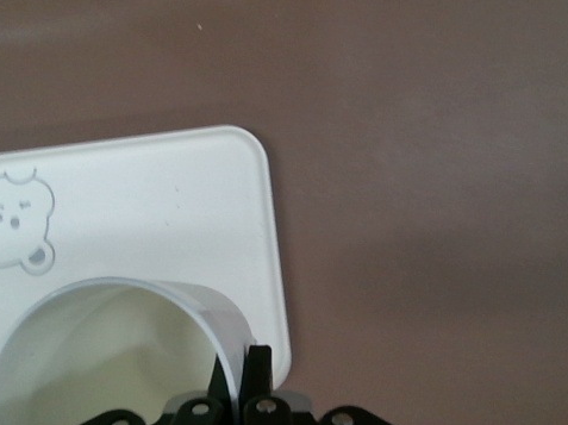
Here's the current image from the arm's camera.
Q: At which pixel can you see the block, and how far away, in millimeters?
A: I can't tell, because I don't see any block.
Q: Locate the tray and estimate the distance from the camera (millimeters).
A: x=151, y=200, 382 mm
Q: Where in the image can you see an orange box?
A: The camera can't see the orange box from here.
